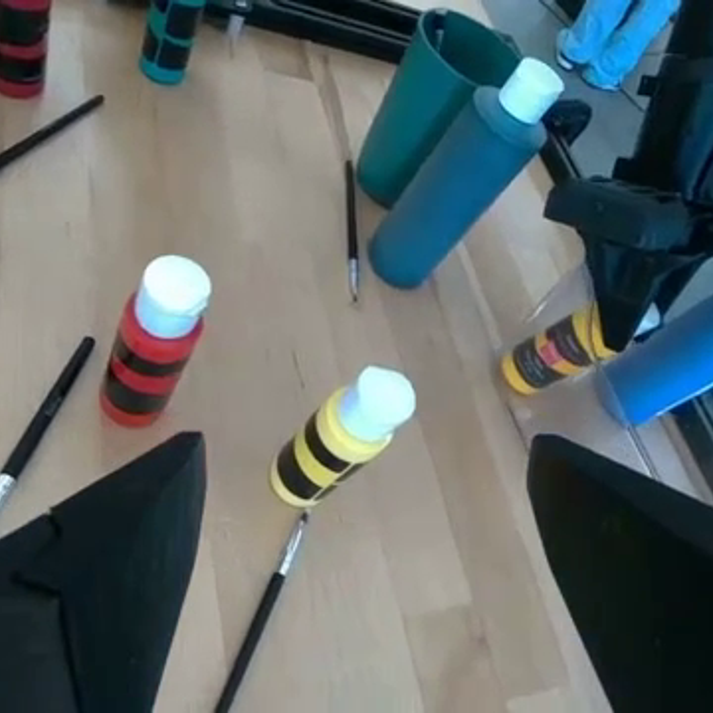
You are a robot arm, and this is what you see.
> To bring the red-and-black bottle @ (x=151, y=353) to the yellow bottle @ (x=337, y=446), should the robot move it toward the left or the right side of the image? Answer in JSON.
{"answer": "right"}
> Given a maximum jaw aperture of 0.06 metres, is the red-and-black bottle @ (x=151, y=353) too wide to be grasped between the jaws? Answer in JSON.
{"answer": false}
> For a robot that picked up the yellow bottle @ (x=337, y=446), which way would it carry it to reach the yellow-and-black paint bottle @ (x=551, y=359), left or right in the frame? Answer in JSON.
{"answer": "right"}
